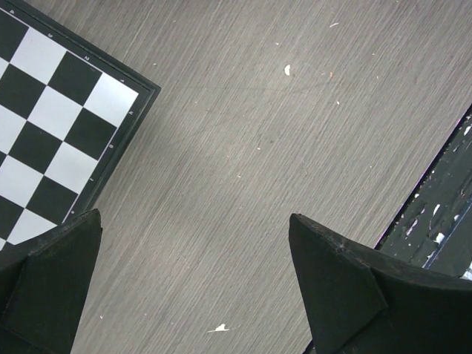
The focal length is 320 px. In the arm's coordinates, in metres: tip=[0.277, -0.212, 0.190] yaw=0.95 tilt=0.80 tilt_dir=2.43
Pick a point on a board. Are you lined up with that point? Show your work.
Board: at (17, 107)
Spot straight below the gripper: (181, 183)
Gap right in the picture ≈ -0.144 m
Gap up in the picture ≈ 0.072 m
Picture right, in the arm's axes = (cos(yaw), sin(yaw)) = (cos(0.95), sin(0.95)) = (0.582, 0.813)
Picture up, in the arm's axes = (-sin(yaw), cos(yaw)) = (-0.813, 0.582)
Move = gap right * picture right + gap up * picture up = -0.144 * (0.582, 0.813) + 0.072 * (-0.813, 0.582) = (-0.142, -0.075) m
Target = tip + move = (0.277, -0.212) + (-0.142, -0.075) = (0.135, -0.287) m
Length of the move = sqrt((-0.142)^2 + (-0.075)^2) = 0.161 m
Lined up (within 0.02 m)? 0.161 >= 0.02, so no
